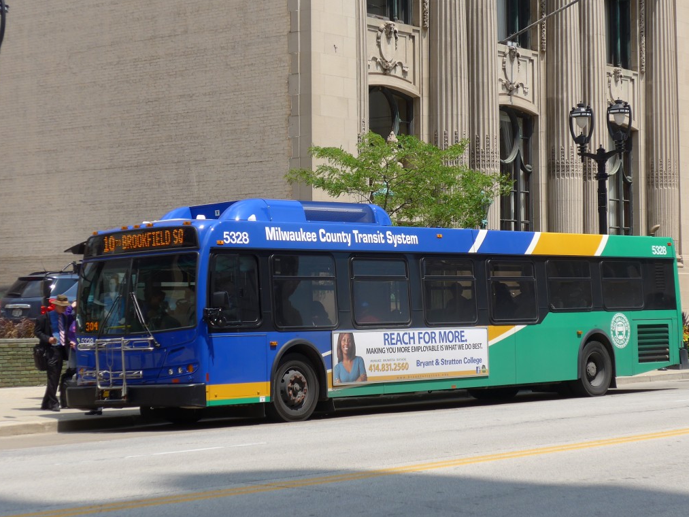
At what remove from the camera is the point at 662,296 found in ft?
73.4

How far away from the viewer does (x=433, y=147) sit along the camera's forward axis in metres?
24.6

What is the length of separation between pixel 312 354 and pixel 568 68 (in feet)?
73.1

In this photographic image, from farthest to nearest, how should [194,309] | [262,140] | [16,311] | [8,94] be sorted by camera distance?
[8,94]
[262,140]
[16,311]
[194,309]

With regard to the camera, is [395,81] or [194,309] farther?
[395,81]

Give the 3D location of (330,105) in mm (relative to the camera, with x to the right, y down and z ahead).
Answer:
(-343, -3856, 28049)

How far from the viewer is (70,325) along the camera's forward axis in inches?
698

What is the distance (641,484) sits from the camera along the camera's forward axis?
31.7 feet

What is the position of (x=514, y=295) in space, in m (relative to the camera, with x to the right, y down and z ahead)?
(3.00, 0.65, 19.59)

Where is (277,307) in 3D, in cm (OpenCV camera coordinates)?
(-97, 71, 1616)

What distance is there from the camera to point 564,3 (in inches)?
1411

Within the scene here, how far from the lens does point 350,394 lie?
55.9 feet

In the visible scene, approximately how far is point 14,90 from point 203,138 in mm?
7606

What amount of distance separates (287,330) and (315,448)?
396cm

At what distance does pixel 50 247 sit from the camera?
1291 inches

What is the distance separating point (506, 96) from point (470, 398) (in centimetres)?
1502

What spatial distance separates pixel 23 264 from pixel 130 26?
790 centimetres

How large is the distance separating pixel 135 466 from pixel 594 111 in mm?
28838

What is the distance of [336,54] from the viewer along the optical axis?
1116 inches

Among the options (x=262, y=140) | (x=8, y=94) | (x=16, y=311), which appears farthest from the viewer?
(x=8, y=94)

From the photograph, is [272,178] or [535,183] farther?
[535,183]

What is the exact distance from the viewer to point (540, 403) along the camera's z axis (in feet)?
64.7

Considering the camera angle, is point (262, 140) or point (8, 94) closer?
point (262, 140)
